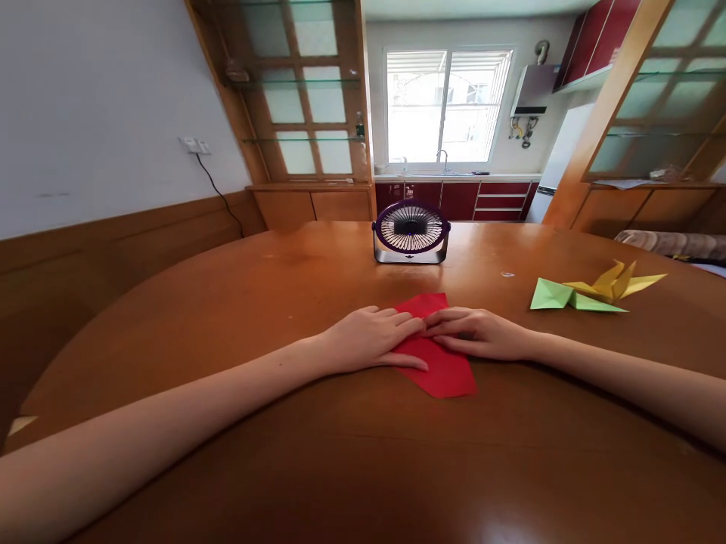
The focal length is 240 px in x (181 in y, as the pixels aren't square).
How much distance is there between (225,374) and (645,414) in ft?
1.236

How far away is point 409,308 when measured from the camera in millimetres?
382

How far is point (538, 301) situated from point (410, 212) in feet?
1.087

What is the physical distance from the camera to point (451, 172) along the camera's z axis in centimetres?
300.7

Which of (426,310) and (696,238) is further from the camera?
(696,238)

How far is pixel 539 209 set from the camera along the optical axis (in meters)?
2.239

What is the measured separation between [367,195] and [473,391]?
170.8 centimetres

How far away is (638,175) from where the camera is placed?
1559mm

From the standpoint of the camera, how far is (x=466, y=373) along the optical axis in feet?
0.816

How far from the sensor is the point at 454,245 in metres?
3.903

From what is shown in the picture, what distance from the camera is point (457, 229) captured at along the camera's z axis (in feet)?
14.183

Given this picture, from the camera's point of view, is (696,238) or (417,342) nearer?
(417,342)

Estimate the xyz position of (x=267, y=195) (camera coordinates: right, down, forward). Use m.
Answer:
(-0.657, -0.722, 1.814)

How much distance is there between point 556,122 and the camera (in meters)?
2.655

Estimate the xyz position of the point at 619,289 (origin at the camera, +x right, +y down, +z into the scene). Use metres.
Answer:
(0.392, 0.036, 0.321)

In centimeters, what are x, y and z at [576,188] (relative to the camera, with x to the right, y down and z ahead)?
(149.0, -77.4, 151.5)

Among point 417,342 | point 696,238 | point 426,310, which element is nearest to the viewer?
point 417,342

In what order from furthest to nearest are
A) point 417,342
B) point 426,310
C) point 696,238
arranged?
1. point 696,238
2. point 426,310
3. point 417,342

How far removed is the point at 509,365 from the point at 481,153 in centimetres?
386.7

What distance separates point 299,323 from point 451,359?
0.726 feet

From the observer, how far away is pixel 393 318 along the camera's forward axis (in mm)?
284

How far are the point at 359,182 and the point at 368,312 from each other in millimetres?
1744
